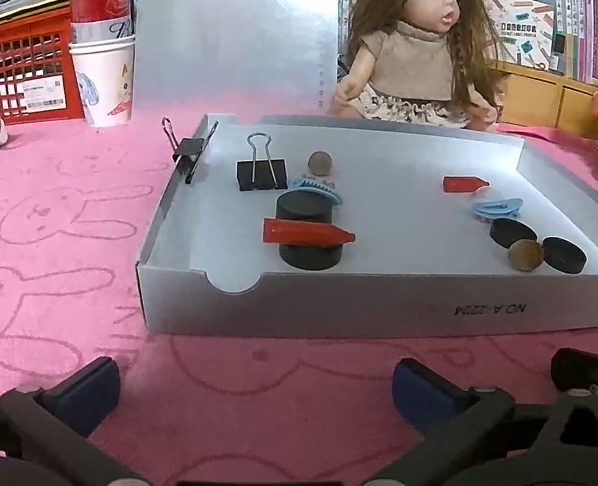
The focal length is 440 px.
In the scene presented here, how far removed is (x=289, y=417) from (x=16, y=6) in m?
0.530

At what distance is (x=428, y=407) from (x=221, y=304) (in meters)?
0.088

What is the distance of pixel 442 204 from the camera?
0.301m

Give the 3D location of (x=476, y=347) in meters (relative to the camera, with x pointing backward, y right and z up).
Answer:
(-0.181, 0.080, -0.046)

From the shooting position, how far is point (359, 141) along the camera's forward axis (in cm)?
36.2

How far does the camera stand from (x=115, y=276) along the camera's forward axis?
20.9cm

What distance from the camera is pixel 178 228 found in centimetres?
22.1

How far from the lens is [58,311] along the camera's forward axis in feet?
0.595

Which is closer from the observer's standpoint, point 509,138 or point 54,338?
point 54,338

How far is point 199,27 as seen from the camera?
0.427 m

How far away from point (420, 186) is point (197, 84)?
0.869 ft

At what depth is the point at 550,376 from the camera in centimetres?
16.8

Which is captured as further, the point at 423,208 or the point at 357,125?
the point at 357,125

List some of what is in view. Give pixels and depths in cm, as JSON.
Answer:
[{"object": "doll", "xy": [416, 42], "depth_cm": 42.4}, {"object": "black binder clip", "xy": [260, 174], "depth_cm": 29.6}, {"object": "shallow grey cardboard tray", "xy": [407, 308], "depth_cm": 17.3}]

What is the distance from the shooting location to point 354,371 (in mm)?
167

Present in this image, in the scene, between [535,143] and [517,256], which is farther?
[535,143]

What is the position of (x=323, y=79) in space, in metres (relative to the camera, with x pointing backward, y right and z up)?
(-0.441, 0.028, 0.173)

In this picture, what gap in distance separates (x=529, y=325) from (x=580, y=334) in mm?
40
